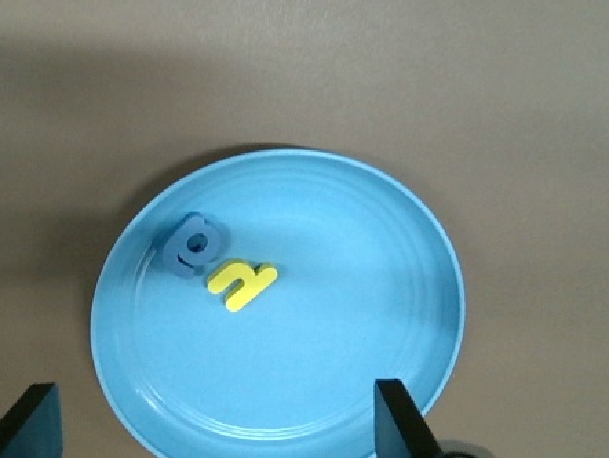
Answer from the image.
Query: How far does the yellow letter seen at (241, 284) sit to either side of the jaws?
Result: 6 mm right.
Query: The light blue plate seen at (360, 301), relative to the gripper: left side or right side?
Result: Right.
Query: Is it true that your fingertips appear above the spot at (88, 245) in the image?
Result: No.
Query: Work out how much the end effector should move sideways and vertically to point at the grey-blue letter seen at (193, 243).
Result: 19 mm left, 21 mm up.
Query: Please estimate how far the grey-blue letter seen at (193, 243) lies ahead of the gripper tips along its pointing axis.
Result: Around 117 mm.
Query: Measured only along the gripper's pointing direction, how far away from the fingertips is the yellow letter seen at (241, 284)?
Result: Around 121 mm.
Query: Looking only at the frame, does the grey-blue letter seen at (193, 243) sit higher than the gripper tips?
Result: Yes.
